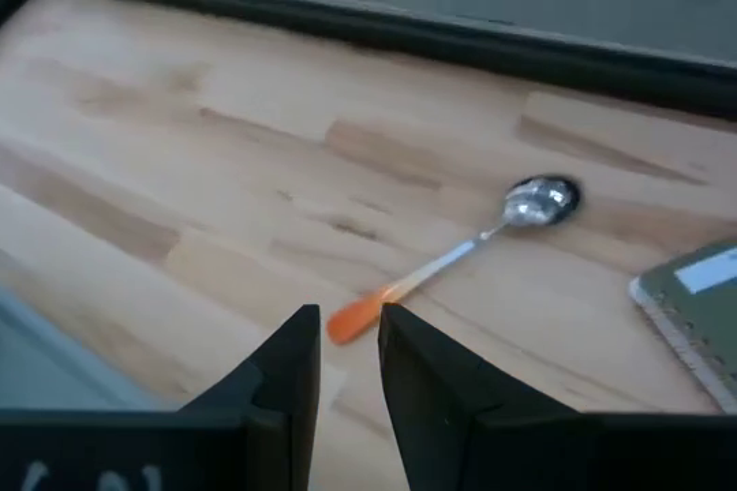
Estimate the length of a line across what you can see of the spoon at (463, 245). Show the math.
Actual size ≈ 16.6 cm
Opposite edges: (327, 322), (575, 182)
Apparent size = √((575 − 327)² + (322 − 182)²) = 285 px
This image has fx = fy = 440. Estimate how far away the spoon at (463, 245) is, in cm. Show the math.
Depth = focal length × actual size / apparent size = 440 × 16.6 / 285 = 25.6 cm
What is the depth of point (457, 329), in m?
0.241
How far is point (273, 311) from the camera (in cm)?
27.2
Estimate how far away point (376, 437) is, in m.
0.228
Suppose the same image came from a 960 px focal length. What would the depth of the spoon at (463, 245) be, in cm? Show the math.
Depth = focal length × actual size / apparent size = 960 × 16.6 / 285 = 55.9 cm
